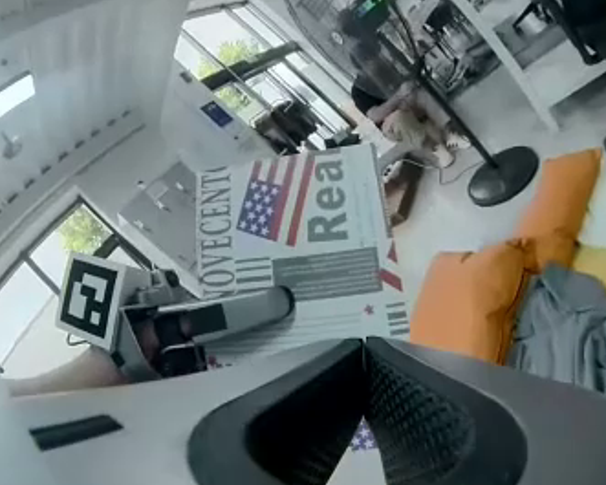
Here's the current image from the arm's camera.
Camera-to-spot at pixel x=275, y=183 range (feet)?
0.8
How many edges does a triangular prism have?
Nine edges
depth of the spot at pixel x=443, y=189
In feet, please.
5.4
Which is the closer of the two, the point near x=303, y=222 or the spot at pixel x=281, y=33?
point near x=303, y=222
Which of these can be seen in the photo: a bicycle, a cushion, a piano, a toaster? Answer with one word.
Cushion
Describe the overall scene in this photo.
A gripper's dark jaws are at the bottom of a tilted view of a bright room with large windows. In front of them is a flat, newspaper-print item with an American flag design, and another gripper-like device with a black-and-white square marker is at its left. Orange cushions and grey fabric are on the right, with a person sitting low in the background near a stand with a round black base.
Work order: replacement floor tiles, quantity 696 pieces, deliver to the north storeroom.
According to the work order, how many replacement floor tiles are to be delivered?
696 pieces
